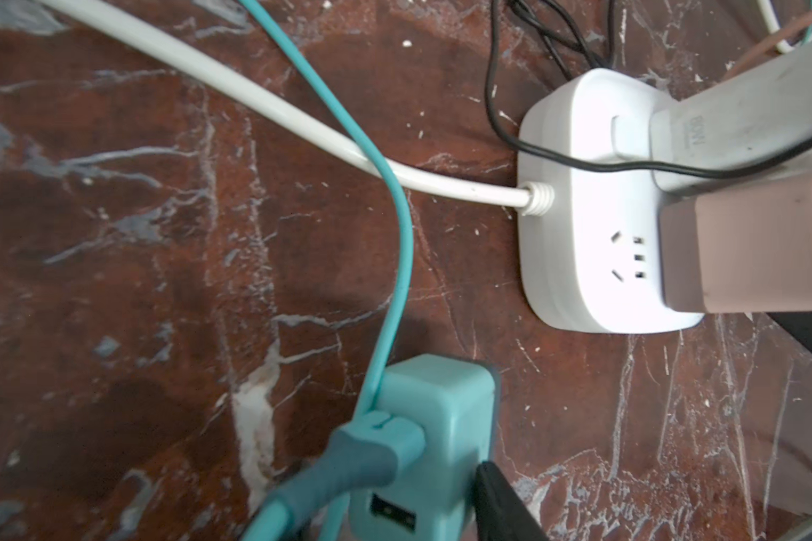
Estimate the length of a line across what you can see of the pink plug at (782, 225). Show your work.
Physical span ~ 4.0 cm
Endpoints: (781, 178), (784, 311)
Span in pixels = sqrt((784 - 781)**2 + (311 - 178)**2) = 133 px
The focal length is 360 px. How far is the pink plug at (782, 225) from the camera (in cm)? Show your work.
Depth = focal length * physical span / span in pixels = 360 * 4.0 / 133 = 10.8 cm
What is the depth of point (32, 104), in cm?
8.6
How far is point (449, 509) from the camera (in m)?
0.083
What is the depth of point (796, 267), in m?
0.112
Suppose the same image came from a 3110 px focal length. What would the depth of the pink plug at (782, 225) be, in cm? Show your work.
Depth = focal length * physical span / span in pixels = 3110 * 4.0 / 133 = 93.5 cm
